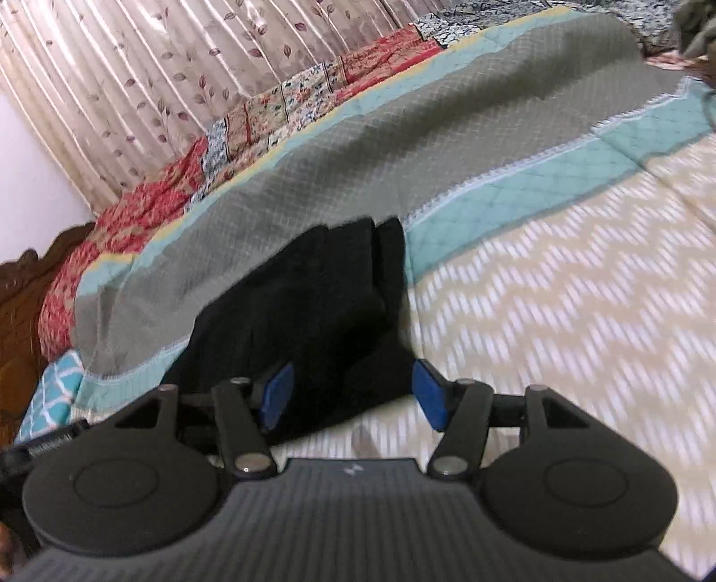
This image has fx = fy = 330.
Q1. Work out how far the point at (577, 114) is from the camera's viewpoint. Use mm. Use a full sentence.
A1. The camera is separated from the point at (577, 114) by 282 mm.

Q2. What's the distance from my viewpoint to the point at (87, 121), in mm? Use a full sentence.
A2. Seen from the camera, the point at (87, 121) lies at a depth of 987 mm.

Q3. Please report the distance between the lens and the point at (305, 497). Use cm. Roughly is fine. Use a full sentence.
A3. From the lens, the point at (305, 497) is about 5 cm away.

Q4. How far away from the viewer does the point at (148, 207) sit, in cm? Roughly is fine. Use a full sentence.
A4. The distance from the camera to the point at (148, 207) is 91 cm.

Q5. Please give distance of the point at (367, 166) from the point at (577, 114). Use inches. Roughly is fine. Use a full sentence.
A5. In the real scene, the point at (367, 166) and the point at (577, 114) are separated by 12 in, point to point.

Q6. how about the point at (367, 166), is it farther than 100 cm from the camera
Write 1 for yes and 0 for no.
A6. 0

